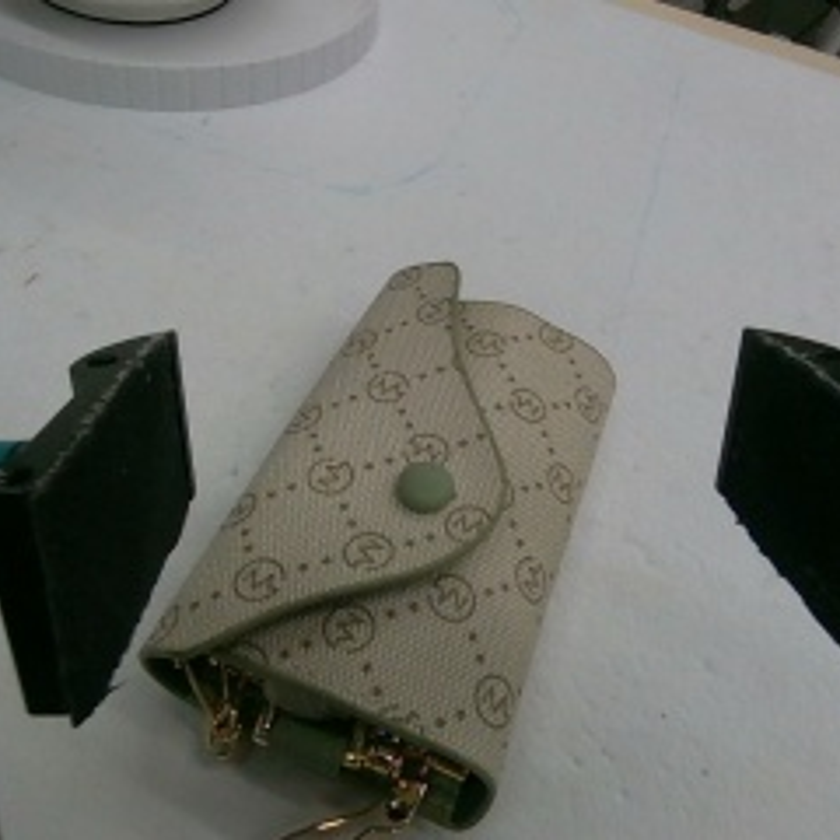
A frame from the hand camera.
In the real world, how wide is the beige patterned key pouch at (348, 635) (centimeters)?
5.7 centimeters.
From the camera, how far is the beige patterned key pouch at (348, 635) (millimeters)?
124 millimeters.
